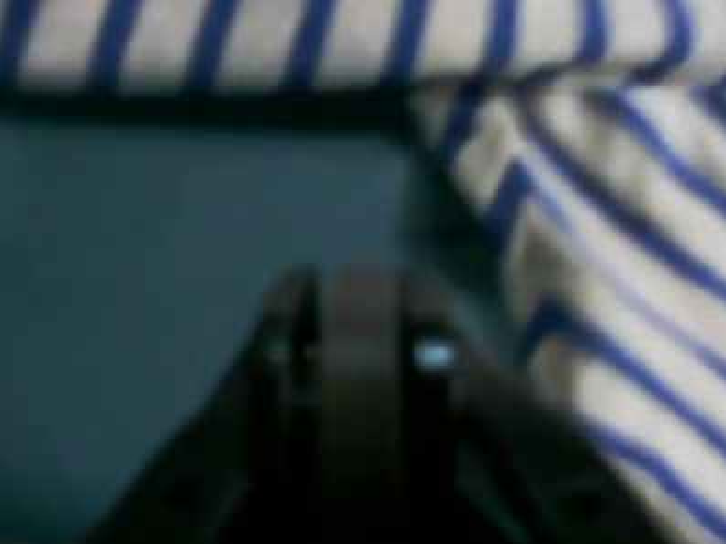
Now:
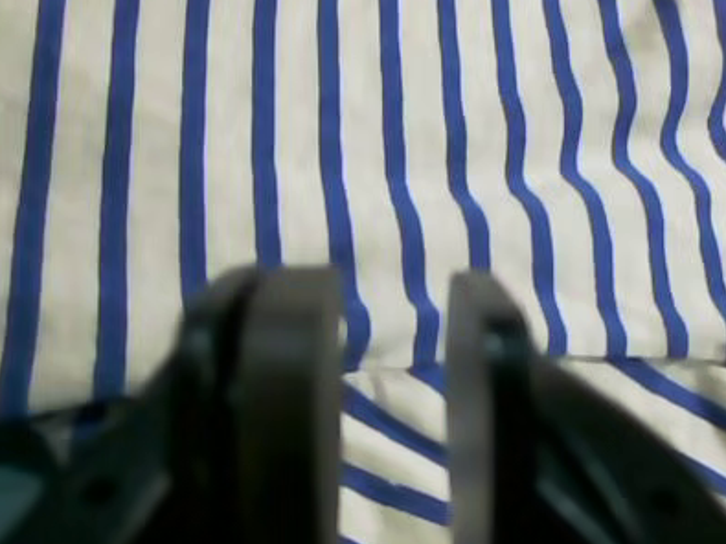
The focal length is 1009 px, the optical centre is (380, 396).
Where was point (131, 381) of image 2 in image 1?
[510, 66]
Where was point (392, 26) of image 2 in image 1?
out of view
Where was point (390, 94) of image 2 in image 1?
out of view
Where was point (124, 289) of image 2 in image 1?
out of view
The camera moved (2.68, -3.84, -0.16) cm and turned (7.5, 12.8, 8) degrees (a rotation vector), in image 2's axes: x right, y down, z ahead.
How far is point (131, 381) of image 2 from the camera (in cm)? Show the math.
Same point in image 1: (510, 66)
Lens distortion: small
Corrected for the turn = (510, 66) rotated by (-7.5, -12.8, -8) degrees = (247, 208)
Parallax in y = 208 - 381 = -173 px
Pixels from centre = 208 - 396 = -188 px
Depth = (focal length × move down - pixels from centre × move ahead) / parallax = (1009 × (-3.84) - (-188) × (-0.16)) / (-173) = (-3874.56 - 30.08) / (-173) = -3904.64 / (-173) = 22.6 cm
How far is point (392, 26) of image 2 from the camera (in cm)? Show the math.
Same point in image 1: out of view, so can't triangulate
Depth ≈ 28.1 cm
